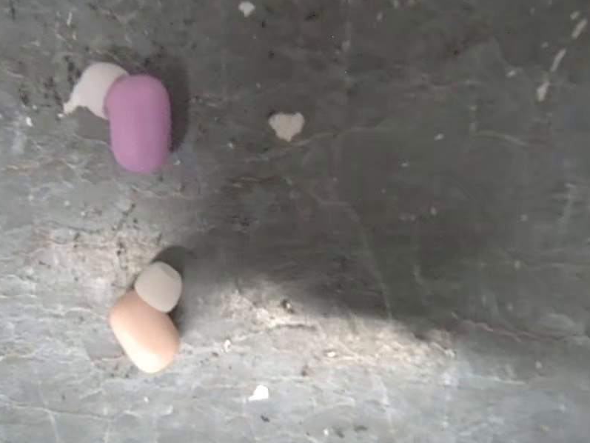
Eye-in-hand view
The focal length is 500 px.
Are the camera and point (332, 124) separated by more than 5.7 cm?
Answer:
yep
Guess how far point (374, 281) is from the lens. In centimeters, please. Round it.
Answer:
13
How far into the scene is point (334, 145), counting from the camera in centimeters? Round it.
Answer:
12
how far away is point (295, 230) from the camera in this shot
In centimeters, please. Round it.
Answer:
13
